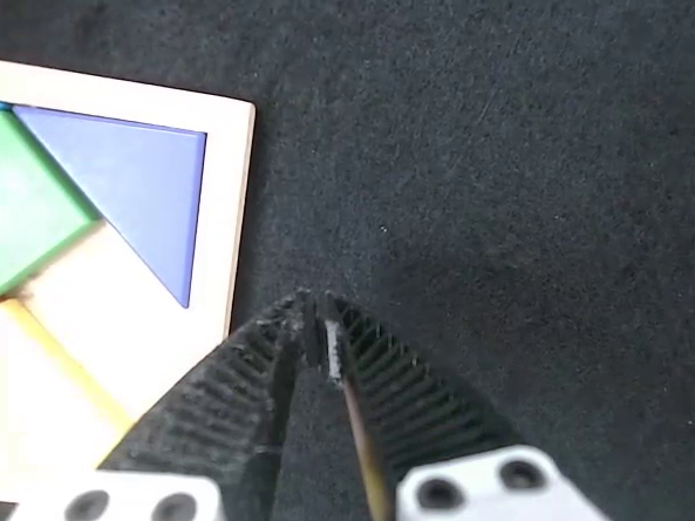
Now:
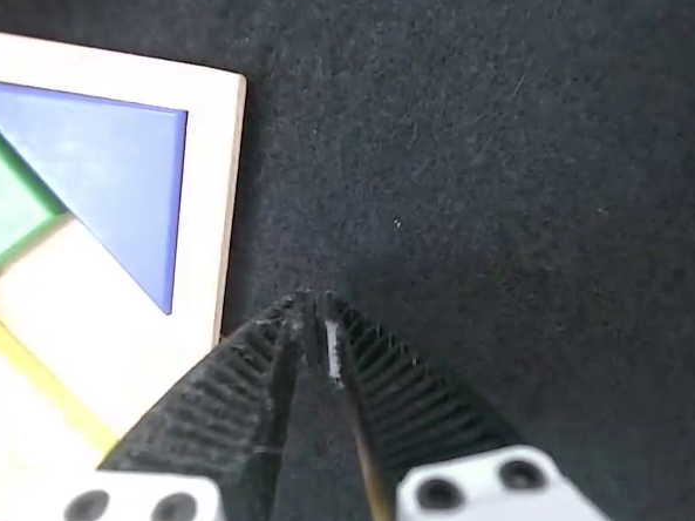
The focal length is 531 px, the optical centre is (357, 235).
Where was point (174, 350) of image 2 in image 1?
[189, 341]
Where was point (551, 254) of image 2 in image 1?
[517, 255]
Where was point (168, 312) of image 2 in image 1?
[186, 306]
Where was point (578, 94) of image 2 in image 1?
[534, 119]
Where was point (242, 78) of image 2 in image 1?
[252, 105]
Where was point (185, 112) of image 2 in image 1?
[205, 133]
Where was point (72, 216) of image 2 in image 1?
[106, 222]
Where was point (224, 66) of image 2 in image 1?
[237, 96]
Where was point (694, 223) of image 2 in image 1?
[638, 227]
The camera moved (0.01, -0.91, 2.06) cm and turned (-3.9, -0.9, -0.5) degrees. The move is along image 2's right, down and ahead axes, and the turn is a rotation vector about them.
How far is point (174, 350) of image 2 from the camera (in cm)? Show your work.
In image 1: (189, 341)
Lens distortion: small
Corrected for the turn = (189, 341) rotated by (3.9, 0.9, 0.5) degrees = (199, 302)
Disparity in y = 302 − 350 = -48 px
Pixels from centre = 302 − 235 = 67 px
Depth = (focal length × move down − pixels from centre × move ahead) ÷ disparity = (531 × (-0.91) − 67 × 2.06) ÷ (-48) = (-483.21 − 138.02) ÷ (-48) = -621.23 ÷ (-48) = 12.9 cm
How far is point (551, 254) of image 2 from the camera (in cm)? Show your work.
In image 1: (517, 255)
Lens distortion: small
Corrected for the turn = (517, 255) rotated by (3.9, 0.9, 0.5) degrees = (526, 220)
Disparity in y = 220 − 254 = -34 px
Pixels from centre = 220 − 235 = -15 px
Depth = (focal length × move down − pixels from centre × move ahead) ÷ disparity = (531 × (-0.91) − (-15) × 2.06) ÷ (-34) = (-483.21 − (-30.9)) ÷ (-34) = -452.31 ÷ (-34) = 13.3 cm
